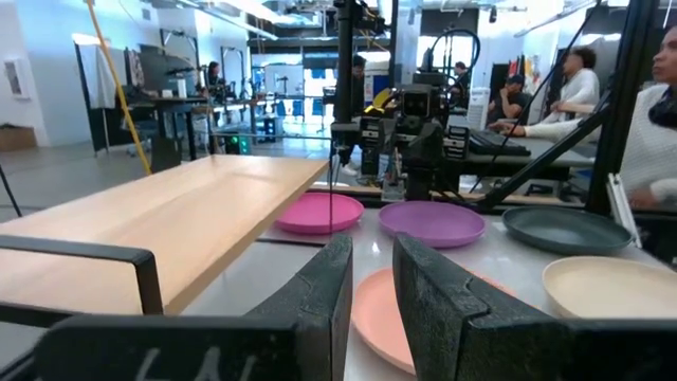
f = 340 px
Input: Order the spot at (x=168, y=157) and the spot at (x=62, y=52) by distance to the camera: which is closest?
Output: the spot at (x=168, y=157)
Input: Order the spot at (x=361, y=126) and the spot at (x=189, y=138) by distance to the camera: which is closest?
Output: the spot at (x=361, y=126)
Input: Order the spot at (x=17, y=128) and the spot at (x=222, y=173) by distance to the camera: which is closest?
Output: the spot at (x=222, y=173)
